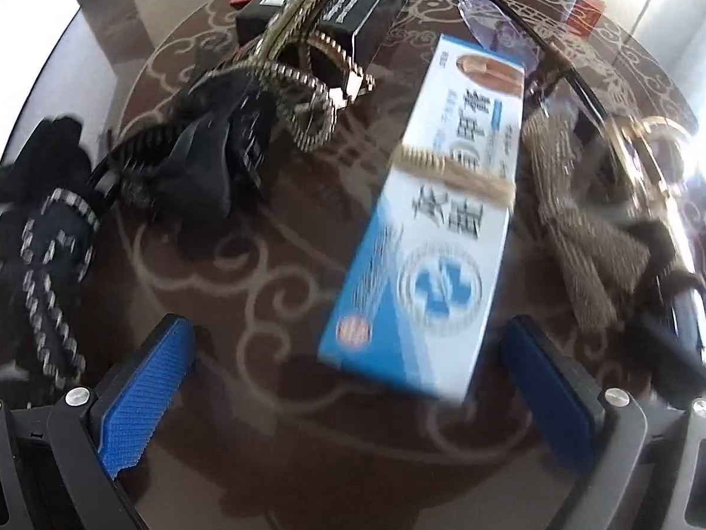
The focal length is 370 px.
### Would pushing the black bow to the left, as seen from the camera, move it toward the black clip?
no

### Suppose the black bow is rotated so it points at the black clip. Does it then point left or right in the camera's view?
right

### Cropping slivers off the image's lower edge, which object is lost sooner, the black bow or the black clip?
the black bow

